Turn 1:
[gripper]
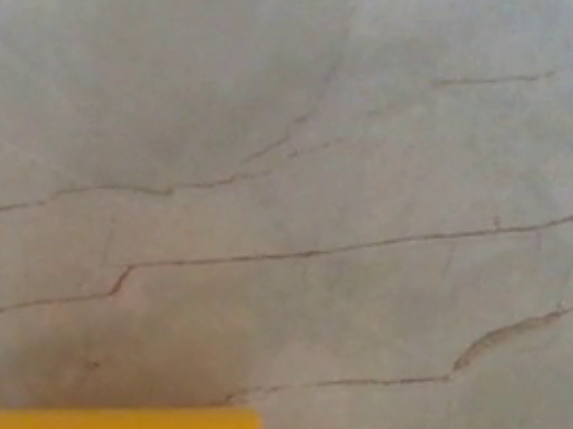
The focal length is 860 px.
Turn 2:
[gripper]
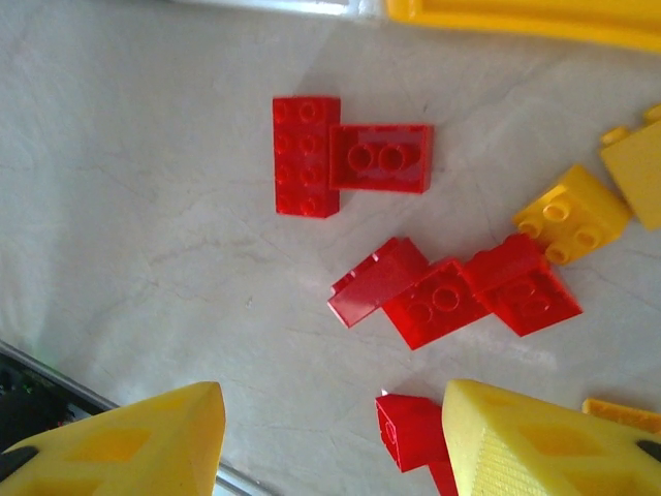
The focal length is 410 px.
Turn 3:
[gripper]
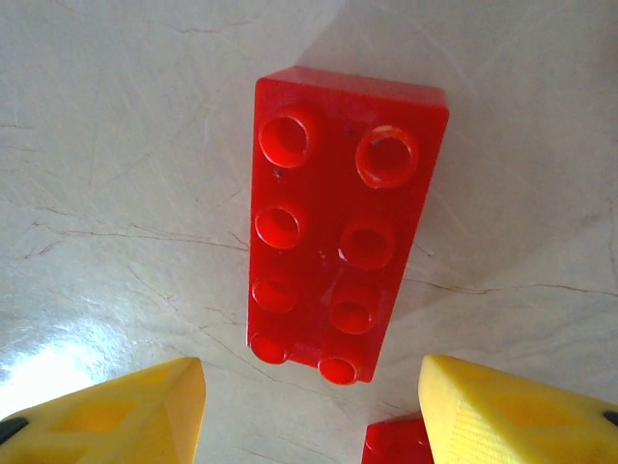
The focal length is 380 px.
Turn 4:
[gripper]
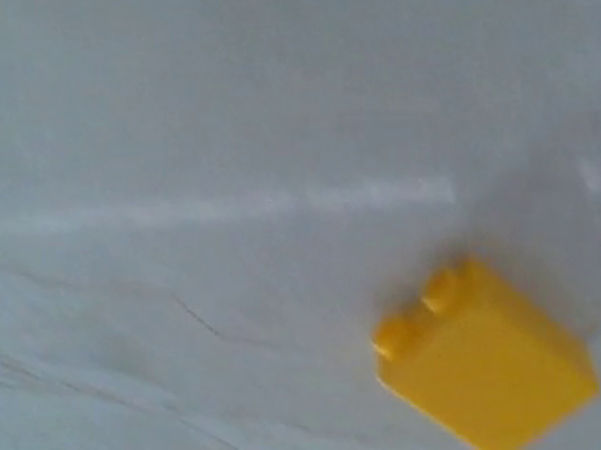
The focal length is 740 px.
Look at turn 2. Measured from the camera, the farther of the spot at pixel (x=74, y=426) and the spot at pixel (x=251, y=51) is the spot at pixel (x=251, y=51).
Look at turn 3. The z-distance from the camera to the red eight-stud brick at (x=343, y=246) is 7 centimeters.
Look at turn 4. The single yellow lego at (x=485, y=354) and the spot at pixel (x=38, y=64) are 11 centimeters apart.
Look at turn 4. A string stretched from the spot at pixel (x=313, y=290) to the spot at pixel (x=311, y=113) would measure 4 centimeters.
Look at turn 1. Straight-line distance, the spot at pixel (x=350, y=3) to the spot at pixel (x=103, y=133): 2 centimeters.
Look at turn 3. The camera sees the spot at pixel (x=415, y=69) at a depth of 7 centimeters.
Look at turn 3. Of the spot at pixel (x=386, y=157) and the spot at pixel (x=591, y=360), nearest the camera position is the spot at pixel (x=386, y=157).
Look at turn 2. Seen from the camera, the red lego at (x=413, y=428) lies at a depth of 23 centimeters.
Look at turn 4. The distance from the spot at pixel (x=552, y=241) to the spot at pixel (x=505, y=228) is 1 centimeter.
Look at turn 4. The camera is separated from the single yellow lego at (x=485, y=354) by 15 centimeters.
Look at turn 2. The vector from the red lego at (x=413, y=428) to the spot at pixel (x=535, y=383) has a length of 7 centimeters.
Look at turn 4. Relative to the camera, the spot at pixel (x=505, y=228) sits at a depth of 16 centimeters.
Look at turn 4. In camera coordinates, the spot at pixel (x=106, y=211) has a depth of 16 centimeters.
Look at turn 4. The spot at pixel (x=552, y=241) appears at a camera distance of 16 centimeters.
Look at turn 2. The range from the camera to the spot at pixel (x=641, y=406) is 20 centimeters.
